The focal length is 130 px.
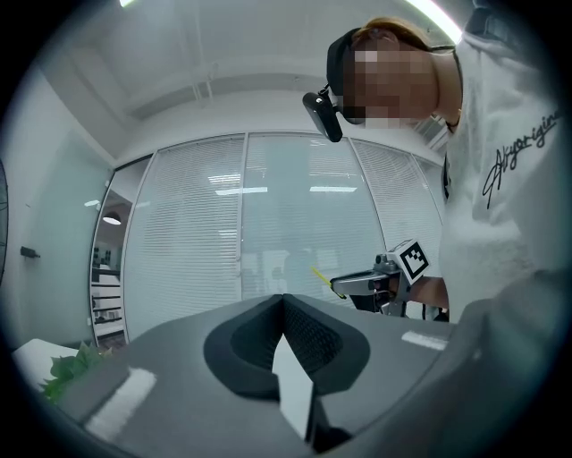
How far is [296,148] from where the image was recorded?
114.9 centimetres

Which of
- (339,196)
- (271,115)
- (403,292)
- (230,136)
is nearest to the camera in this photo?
(403,292)

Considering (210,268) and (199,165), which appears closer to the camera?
(210,268)

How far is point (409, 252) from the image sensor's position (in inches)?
7.85

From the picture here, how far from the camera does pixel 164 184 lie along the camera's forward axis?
0.945 meters

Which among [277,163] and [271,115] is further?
[271,115]

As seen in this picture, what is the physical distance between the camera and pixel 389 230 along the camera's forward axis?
3.187 ft

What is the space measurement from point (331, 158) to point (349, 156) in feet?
0.733

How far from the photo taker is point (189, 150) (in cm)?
108.4

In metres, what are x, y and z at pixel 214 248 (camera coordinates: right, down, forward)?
(-0.480, 0.136, 0.832)

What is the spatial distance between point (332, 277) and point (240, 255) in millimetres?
615

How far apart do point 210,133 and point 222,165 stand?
1.711 ft

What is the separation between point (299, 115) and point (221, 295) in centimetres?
193.4

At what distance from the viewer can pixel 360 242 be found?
0.918 metres

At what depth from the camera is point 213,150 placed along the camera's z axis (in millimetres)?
1096

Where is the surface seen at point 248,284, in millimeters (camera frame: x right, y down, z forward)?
(-234, 352, 778)

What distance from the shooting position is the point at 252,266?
81.5cm
